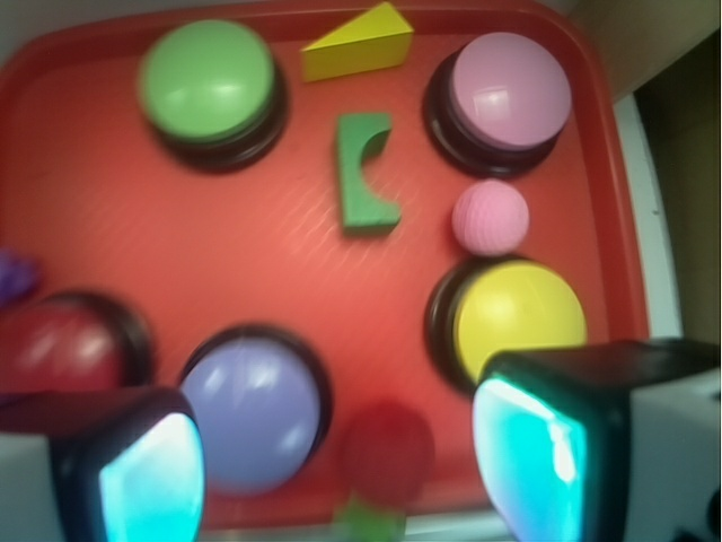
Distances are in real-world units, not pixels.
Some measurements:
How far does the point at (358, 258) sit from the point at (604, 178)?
The point at (358, 258) lies at a distance from the point at (604, 178) of about 16.7 centimetres.
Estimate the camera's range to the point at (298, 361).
The camera sees the point at (298, 361) at a depth of 18.7 centimetres.
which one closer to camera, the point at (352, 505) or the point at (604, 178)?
Of the two, the point at (352, 505) and the point at (604, 178), the one nearest the camera is the point at (352, 505).
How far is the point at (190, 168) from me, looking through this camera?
From the viewpoint of this photo, the point at (190, 168) is 22.5 centimetres away.
